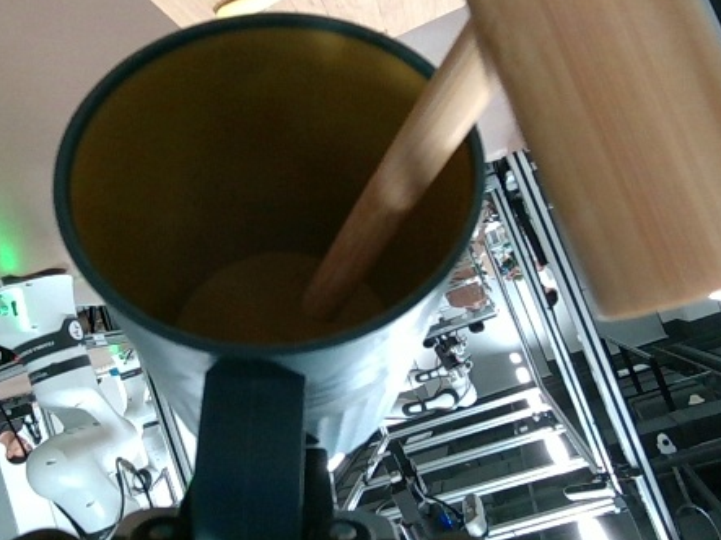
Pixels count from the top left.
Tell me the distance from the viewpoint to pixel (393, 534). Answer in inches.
That's 5.1 in.
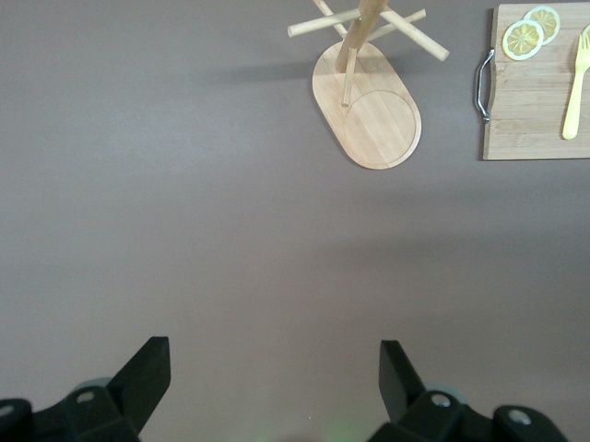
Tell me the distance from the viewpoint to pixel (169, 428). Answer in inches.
That's 27.5 in.
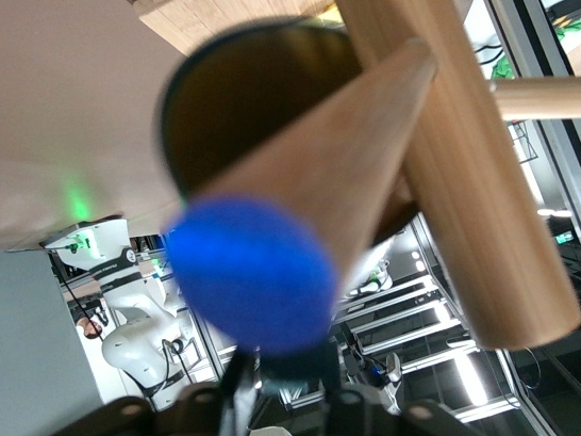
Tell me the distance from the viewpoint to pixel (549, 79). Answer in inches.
That's 3.6 in.
